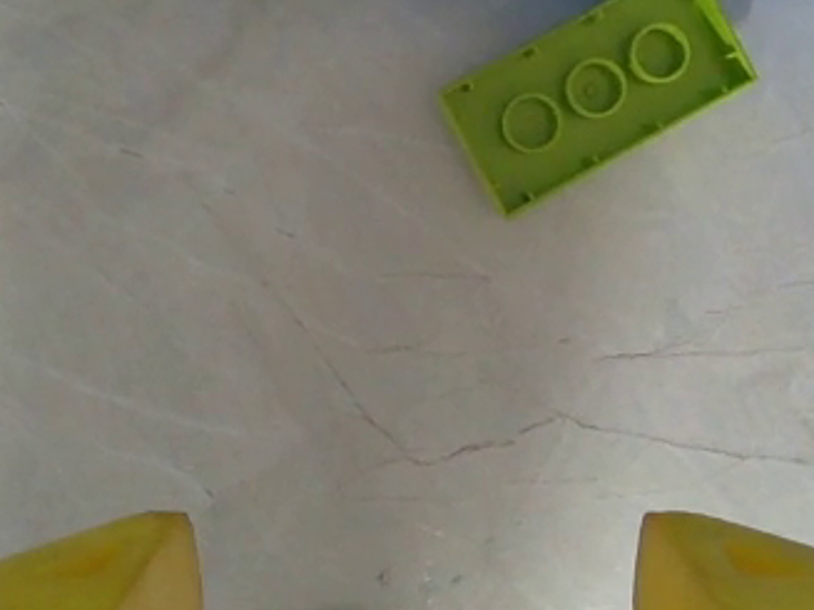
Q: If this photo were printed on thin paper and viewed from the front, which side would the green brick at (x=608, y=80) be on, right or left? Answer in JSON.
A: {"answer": "right"}
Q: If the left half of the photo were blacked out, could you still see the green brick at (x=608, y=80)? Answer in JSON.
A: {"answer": "yes"}
